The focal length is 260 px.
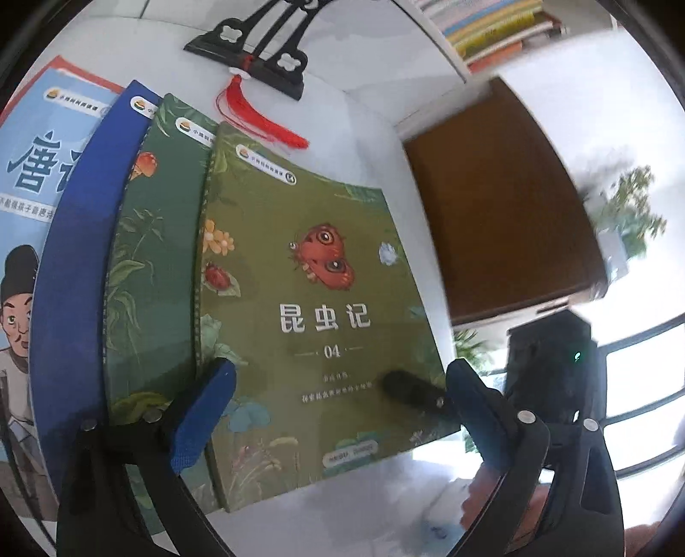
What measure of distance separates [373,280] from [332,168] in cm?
13.7

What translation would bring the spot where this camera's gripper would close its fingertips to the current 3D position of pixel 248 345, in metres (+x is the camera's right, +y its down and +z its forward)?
(-0.044, -0.005, -0.008)

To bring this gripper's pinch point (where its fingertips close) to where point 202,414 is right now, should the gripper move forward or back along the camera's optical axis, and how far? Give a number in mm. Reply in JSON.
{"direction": "back", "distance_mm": 55}

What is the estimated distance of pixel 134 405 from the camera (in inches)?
2.80

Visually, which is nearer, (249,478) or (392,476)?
(249,478)

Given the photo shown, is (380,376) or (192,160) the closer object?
(192,160)

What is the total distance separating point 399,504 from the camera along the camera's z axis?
19.1 cm

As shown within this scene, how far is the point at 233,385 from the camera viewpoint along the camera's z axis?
0.10 m

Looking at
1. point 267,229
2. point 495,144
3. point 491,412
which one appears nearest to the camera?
point 491,412

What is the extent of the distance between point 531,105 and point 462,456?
65.2cm

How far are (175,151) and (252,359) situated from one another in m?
0.12

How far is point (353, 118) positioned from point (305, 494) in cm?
43.4

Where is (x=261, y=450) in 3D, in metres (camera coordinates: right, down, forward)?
(-0.039, 0.083, 0.108)

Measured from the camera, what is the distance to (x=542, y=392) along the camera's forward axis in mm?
143

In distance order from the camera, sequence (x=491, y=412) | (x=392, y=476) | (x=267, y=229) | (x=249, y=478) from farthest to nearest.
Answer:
(x=392, y=476) → (x=267, y=229) → (x=249, y=478) → (x=491, y=412)

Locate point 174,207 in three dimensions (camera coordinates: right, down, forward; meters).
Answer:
(-0.079, -0.037, 0.104)

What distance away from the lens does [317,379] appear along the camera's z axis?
14.3 cm

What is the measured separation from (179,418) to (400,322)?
164 millimetres

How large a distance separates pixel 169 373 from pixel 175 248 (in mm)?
56

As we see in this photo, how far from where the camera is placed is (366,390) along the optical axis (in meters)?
0.16

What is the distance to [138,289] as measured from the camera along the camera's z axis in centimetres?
8.5

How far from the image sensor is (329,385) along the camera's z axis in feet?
0.48

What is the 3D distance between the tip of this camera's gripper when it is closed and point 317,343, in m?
0.02

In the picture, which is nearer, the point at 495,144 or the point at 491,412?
the point at 491,412

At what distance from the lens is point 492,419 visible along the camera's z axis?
65mm

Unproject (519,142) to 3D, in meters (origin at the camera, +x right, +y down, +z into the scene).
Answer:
(0.275, -0.217, 0.286)

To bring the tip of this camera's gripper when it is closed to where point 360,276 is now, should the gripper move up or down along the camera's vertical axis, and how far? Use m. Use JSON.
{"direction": "up", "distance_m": 0.041}
